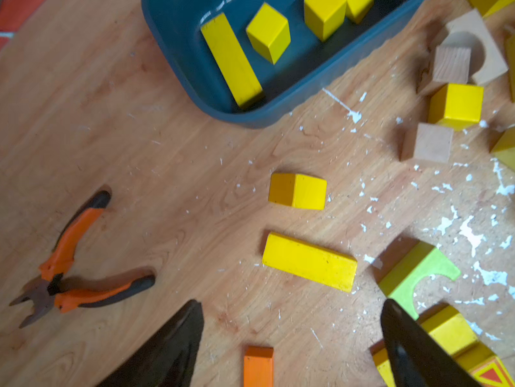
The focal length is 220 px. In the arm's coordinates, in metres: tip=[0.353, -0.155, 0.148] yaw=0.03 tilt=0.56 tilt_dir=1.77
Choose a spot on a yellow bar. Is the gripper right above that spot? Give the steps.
Yellow bar: at (326, 266)
Going straight down, the gripper lands at: (302, 252)
Offset right in the image ≈ 0.023 m
Offset up in the image ≈ -0.012 m
Image right, in the arm's axes = (cos(yaw), sin(yaw)) = (cos(0.03), sin(0.03)) = (1.000, 0.030)
Image up, in the arm's axes = (-sin(yaw), cos(yaw)) = (-0.030, 1.000)
Move = offset right · image right + offset up · image up = 0.023 · (1.000, 0.030) + (-0.012) · (-0.030, 1.000) = (0.023, -0.011) m
Goal = tip + move = (0.353, -0.155) + (0.023, -0.011) = (0.376, -0.166) m
Length of the move = √(0.023² + (-0.011)²) = 0.025 m
Lined up (within 0.02 m)? 0.025 ≥ 0.02, so no
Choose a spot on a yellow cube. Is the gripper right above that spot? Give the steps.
Yellow cube: at (268, 31)
Going straight down, the gripper lands at: (302, 252)
Offset right in the image ≈ -0.029 m
Offset up in the image ≈ 0.197 m
Image right, in the arm's axes = (cos(yaw), sin(yaw)) = (cos(0.03), sin(0.03)) = (1.000, 0.030)
Image up, in the arm's axes = (-sin(yaw), cos(yaw)) = (-0.030, 1.000)
Move = offset right · image right + offset up · image up = -0.029 · (1.000, 0.030) + 0.197 · (-0.030, 1.000) = (-0.035, 0.196) m
Goal = tip + move = (0.353, -0.155) + (-0.035, 0.196) = (0.318, 0.041) m
Length of the move = √((-0.035)² + 0.196²) = 0.199 m
Lined up (within 0.02 m)? 0.199 ≥ 0.02, so no
